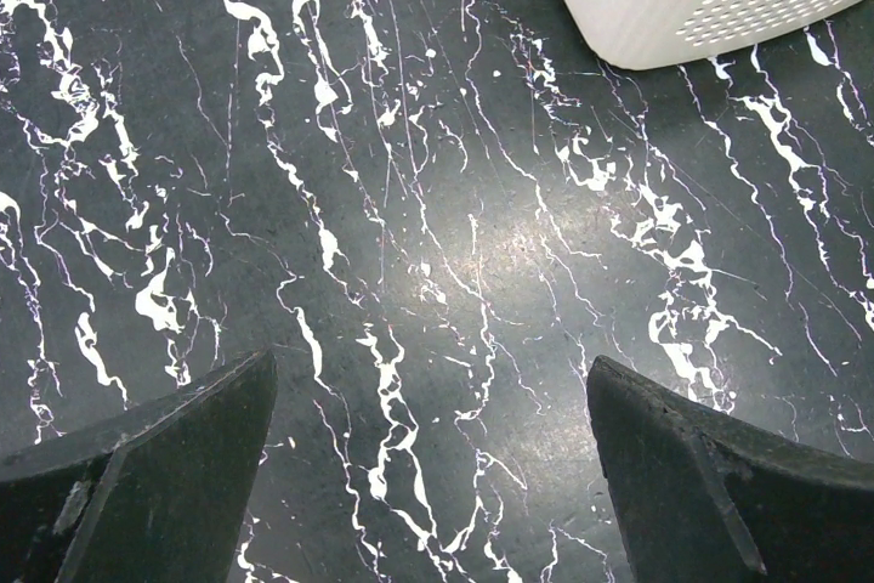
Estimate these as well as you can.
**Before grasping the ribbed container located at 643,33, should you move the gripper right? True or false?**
true

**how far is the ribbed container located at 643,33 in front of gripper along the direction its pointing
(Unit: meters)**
0.243 meters

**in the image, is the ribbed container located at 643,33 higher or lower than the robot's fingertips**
higher

